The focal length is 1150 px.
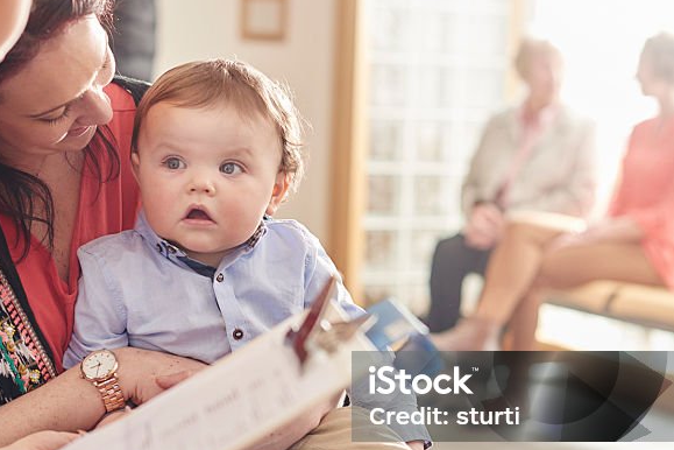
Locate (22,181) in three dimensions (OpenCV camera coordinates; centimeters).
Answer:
(-41, -6, 149)

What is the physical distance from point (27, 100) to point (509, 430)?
3.19 m

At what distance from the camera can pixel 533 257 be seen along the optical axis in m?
4.79

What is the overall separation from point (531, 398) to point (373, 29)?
90.6 inches

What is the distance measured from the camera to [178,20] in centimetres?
574

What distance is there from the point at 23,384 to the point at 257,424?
0.74 metres

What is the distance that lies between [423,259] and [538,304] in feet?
4.57

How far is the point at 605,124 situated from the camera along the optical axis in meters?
5.76

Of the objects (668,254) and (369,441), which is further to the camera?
(668,254)

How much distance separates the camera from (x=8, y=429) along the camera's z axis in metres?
1.34

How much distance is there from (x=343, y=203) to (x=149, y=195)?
4.40 m

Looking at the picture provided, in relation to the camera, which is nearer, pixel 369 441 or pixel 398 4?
pixel 369 441

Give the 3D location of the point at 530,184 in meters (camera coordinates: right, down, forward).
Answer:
(0.83, -0.17, 5.04)

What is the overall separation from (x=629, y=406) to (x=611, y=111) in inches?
71.4

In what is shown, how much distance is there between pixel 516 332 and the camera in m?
4.94

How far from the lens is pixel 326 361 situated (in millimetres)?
799

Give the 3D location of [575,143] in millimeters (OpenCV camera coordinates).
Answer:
(1002, -340, 4974)

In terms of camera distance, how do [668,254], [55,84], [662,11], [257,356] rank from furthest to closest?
1. [662,11]
2. [668,254]
3. [55,84]
4. [257,356]

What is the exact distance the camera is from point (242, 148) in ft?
5.19

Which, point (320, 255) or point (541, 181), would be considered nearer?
point (320, 255)

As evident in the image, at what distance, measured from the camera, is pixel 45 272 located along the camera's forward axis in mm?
1509

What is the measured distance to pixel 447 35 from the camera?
6.16m

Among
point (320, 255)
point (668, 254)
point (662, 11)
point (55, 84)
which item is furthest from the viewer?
point (662, 11)
